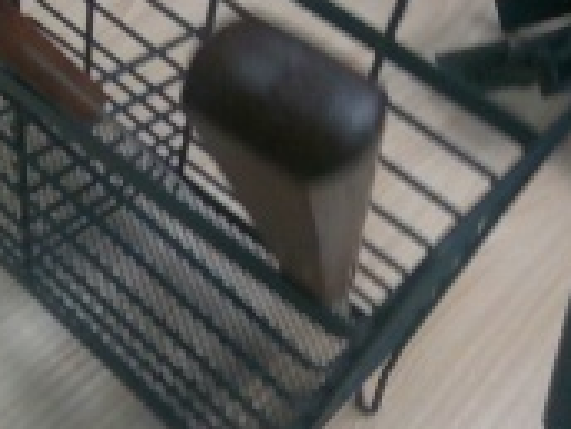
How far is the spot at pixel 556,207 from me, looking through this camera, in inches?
14.4 inches

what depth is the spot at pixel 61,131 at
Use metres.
0.161 metres

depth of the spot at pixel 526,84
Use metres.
0.371 metres

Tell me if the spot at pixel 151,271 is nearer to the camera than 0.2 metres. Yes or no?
no

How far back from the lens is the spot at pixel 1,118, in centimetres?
31.5 centimetres

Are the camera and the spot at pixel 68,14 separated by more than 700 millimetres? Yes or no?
no

